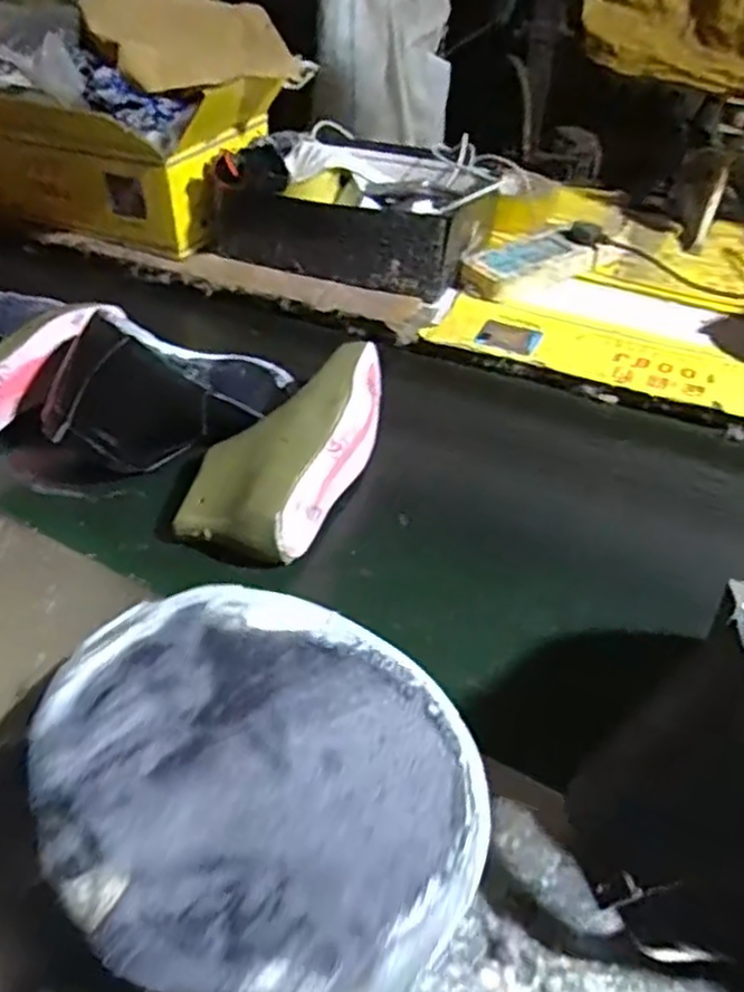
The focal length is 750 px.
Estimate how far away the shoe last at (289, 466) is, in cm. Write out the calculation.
Edges: (371, 341), (227, 551)
Physical size ≈ 23.2 cm
Size in the image = √((371 - 227)² + (551 - 341)²) = 255 px
Depth = focal length × physical size / size in the image = 750 × 23.2 / 255 = 68.2 cm
